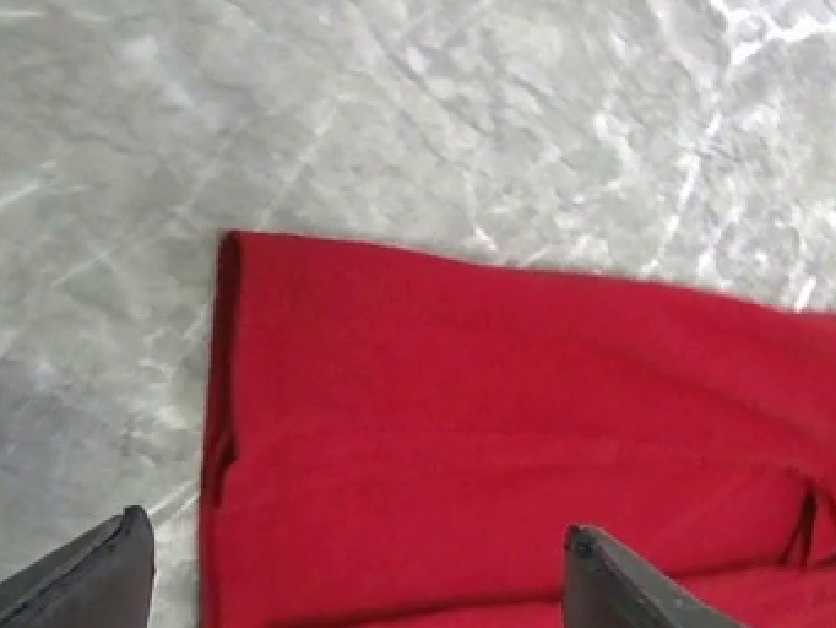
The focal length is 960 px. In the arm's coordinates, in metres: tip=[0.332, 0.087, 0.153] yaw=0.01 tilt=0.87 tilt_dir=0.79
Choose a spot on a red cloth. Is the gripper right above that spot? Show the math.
Red cloth: pixel (415, 410)
Where the gripper would land: (33, 365)
Offset right in the picture: about 0.129 m
Offset up in the picture: about -0.035 m
Picture right, in the arm's axes = (cos(yaw), sin(yaw)) = (cos(0.01), sin(0.01)) = (1.000, 0.010)
Picture up, in the arm's axes = (-sin(yaw), cos(yaw)) = (-0.010, 1.000)
Move = offset right * picture right + offset up * picture up = 0.129 * (1.000, 0.010) + (-0.035) * (-0.010, 1.000) = (0.129, -0.034) m
Goal = tip + move = (0.332, 0.087) + (0.129, -0.034) = (0.461, 0.053) m
Distance to move = sqrt(0.129^2 + (-0.034)^2) = 0.133 m
Lined up (within 0.02 m)? 0.133 >= 0.02, so no
